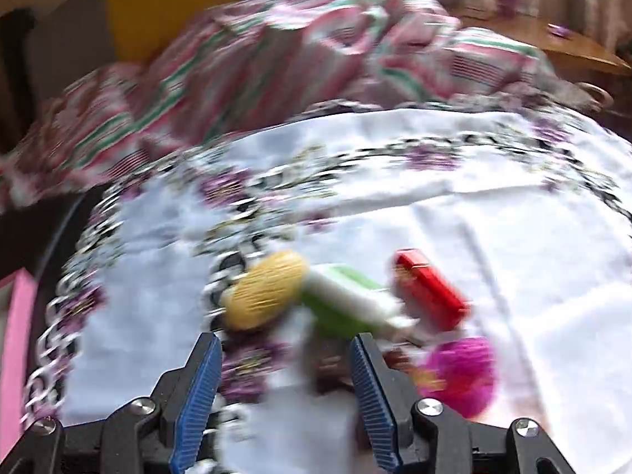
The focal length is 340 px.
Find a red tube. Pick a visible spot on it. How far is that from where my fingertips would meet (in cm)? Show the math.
Where the fingertips would meet: pixel (287, 343), depth ≈ 12.9 cm
Red tube: pixel (418, 278), depth ≈ 23.4 cm
Ahead = object depth − fingertip depth = 23.4 − 12.9 = 10.5 cm
Right of the fingertips ≈ 9.5 cm
Down from the fingertips ≈ -1.6 cm
Distance = √(ahead² + right² + down²) = √(10.5² + 9.5² + (-1.6)²) = 14.2 cm
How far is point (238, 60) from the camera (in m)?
0.519
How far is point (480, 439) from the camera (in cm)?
6.5
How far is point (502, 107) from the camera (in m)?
0.377
